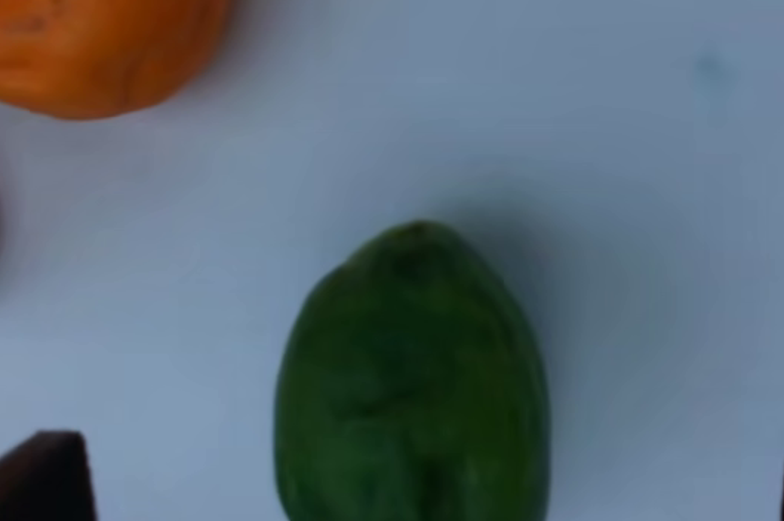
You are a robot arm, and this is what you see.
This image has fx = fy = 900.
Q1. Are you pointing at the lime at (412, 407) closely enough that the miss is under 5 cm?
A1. Yes

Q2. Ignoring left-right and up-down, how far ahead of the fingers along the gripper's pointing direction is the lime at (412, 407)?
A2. 0.052 m more.

